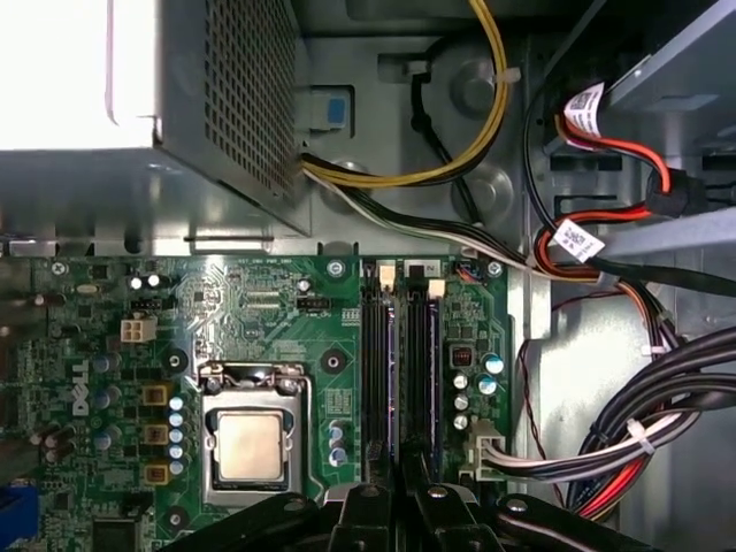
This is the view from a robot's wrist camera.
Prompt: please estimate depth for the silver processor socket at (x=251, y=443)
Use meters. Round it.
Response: ~0.21 m

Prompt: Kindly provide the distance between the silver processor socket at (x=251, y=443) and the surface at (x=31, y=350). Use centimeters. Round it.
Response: ~12 cm

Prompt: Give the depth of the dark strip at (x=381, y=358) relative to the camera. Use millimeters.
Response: ~203 mm

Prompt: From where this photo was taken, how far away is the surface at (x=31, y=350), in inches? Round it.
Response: ~9 in

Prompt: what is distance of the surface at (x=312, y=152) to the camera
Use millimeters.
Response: ~218 mm

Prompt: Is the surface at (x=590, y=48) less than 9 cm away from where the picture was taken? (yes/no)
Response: no

